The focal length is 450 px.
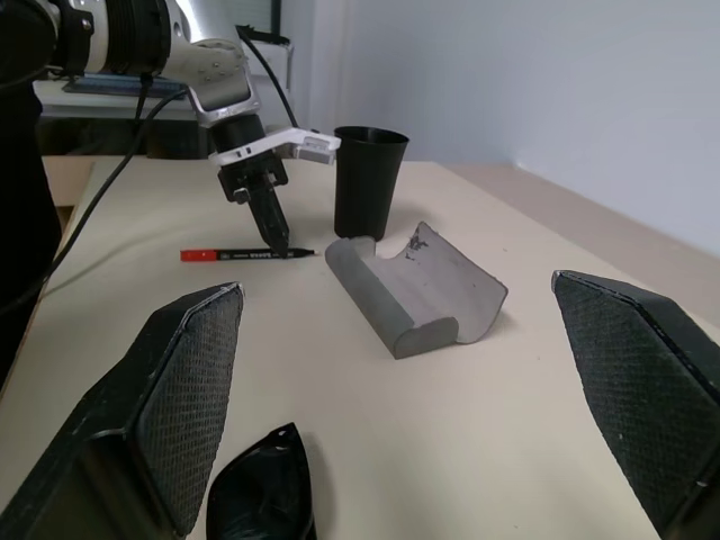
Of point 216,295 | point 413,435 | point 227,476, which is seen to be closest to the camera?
point 216,295

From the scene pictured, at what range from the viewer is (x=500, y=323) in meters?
0.39

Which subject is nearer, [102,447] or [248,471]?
[102,447]

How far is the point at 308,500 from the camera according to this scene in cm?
19.5

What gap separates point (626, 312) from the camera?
0.07 metres

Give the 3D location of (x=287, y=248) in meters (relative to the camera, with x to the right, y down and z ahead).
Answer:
(-0.068, -0.021, 0.438)

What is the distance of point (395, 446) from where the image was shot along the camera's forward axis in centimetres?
26.0

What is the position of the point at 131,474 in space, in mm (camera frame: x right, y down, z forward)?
(-30, 27, 58)

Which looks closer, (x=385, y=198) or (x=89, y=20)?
(x=89, y=20)

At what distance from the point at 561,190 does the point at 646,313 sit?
0.79m

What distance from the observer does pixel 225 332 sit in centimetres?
8.8

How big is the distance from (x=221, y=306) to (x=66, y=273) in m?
0.38

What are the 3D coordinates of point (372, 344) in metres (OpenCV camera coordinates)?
(0.013, 0.058, 0.345)

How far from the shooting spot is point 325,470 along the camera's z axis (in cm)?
24.1

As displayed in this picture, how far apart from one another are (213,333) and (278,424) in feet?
0.66

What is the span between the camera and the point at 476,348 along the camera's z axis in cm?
35.3

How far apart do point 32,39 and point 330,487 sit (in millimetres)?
316

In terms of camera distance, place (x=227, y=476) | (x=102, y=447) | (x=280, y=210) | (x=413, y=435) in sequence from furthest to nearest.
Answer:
1. (x=280, y=210)
2. (x=413, y=435)
3. (x=227, y=476)
4. (x=102, y=447)

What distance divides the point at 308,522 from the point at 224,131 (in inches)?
12.32

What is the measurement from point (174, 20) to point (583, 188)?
2.114 ft

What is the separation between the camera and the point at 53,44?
10.99 inches

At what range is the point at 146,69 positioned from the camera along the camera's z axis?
1.085 feet

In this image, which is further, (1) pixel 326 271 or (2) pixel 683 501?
(1) pixel 326 271
